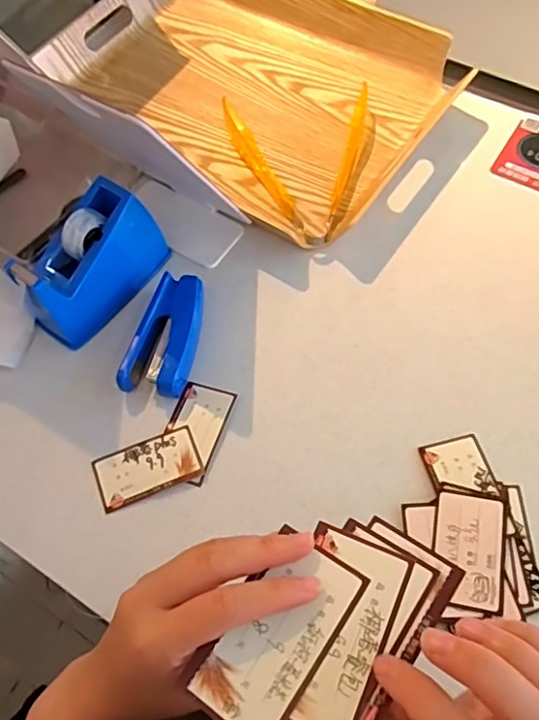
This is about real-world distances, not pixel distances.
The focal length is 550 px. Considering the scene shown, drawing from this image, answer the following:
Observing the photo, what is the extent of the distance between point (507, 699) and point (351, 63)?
2.248 feet

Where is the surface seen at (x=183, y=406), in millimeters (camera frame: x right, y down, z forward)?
(-77, 42, 487)

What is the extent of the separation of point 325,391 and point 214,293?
14.9 cm

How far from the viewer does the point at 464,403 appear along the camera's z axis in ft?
1.585

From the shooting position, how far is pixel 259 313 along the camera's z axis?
0.536 meters

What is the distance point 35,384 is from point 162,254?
0.575 feet

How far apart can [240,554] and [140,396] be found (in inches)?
10.66

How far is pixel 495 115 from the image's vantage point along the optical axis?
64.7cm

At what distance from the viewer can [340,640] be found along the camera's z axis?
0.239m

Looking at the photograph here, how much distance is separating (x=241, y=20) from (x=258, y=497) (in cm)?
62.3

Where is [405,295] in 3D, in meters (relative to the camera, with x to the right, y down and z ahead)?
(0.130, -0.060, 0.539)

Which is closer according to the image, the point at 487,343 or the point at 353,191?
the point at 487,343

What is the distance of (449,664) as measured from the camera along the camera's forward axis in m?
0.206

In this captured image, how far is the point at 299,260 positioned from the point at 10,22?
0.467 m

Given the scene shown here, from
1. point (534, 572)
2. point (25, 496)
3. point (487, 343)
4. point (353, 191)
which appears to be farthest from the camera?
point (353, 191)

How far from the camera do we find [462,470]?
44.9 cm

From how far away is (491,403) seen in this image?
48.4 centimetres

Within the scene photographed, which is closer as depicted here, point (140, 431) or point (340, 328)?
point (140, 431)

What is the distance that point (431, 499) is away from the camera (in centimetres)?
43.6

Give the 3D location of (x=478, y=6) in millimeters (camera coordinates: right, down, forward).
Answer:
(629, -1056, 1803)

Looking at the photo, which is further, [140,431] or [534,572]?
[140,431]

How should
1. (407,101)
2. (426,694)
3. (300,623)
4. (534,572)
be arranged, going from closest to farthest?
(426,694) → (300,623) → (534,572) → (407,101)

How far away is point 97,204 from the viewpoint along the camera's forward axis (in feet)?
1.628
